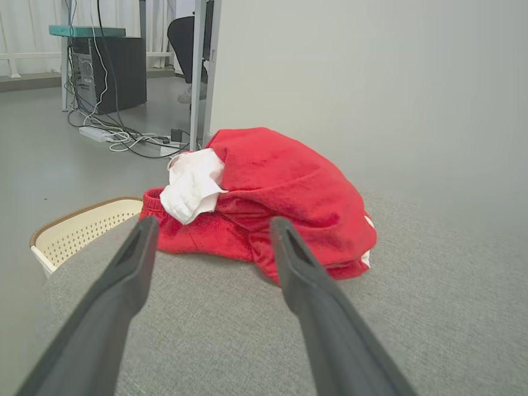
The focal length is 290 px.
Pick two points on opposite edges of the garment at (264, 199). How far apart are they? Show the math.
Physical size ≈ 12.9 cm
Endpoints: (248, 260), (282, 135)
Apparent size = √((282 − 248)² + (260 − 135)²) = 130 px
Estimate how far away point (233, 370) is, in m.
0.212
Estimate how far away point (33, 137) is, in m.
1.519
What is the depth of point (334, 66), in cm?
73.3
